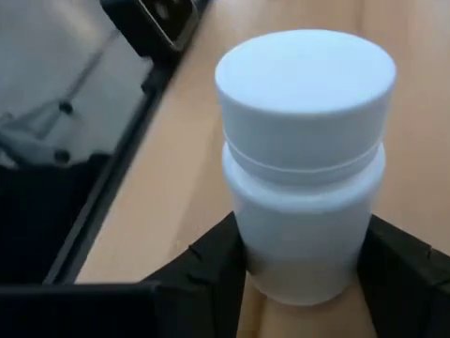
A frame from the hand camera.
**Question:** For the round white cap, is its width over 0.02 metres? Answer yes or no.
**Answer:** yes

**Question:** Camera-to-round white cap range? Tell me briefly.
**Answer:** That's 0.055 metres.

